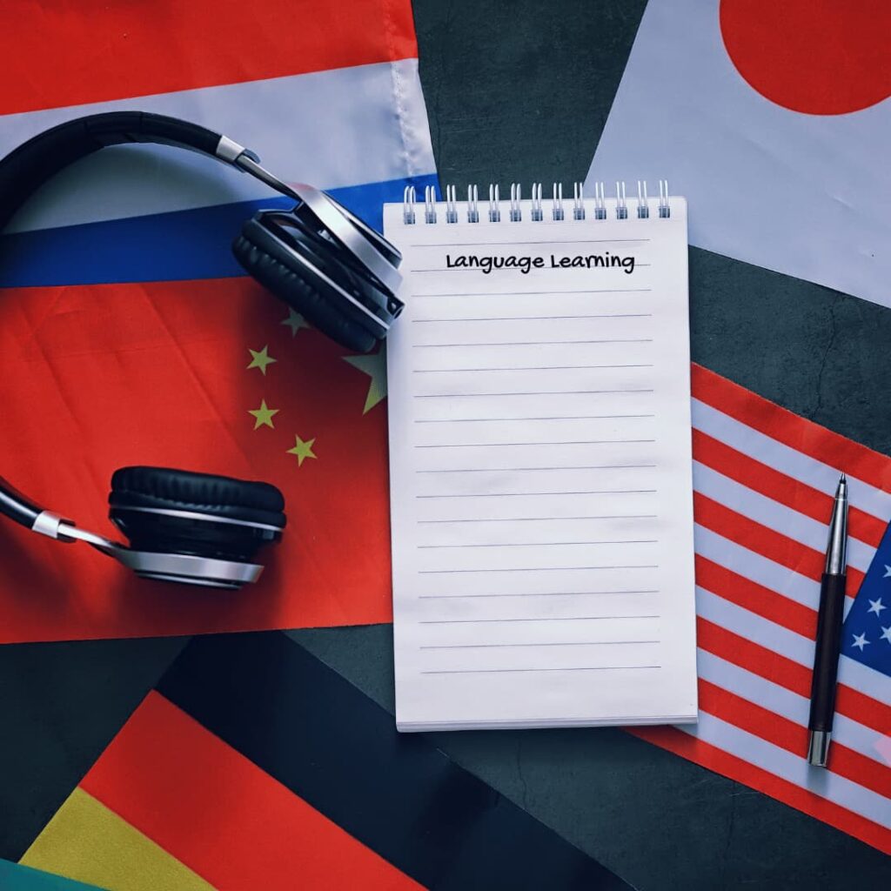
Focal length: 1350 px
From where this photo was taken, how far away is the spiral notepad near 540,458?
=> ~62.5 centimeters.
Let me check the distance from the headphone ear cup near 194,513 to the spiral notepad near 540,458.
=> ~16.1 centimeters.
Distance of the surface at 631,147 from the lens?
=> ~63.1 centimeters.
